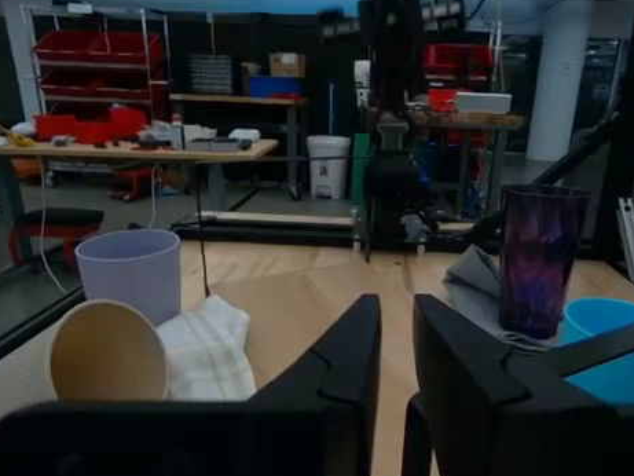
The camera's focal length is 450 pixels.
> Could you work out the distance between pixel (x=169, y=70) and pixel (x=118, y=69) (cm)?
Roughly 49.3 cm in a straight line.
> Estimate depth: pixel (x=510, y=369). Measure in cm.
It's 6.5 cm away.
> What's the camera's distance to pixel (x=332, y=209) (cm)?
Its depth is about 447.8 cm.
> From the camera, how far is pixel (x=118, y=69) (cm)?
The depth is 486.7 cm.
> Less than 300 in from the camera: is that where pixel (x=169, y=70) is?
yep
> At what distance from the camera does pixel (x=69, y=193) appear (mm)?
About 4307 mm from the camera.
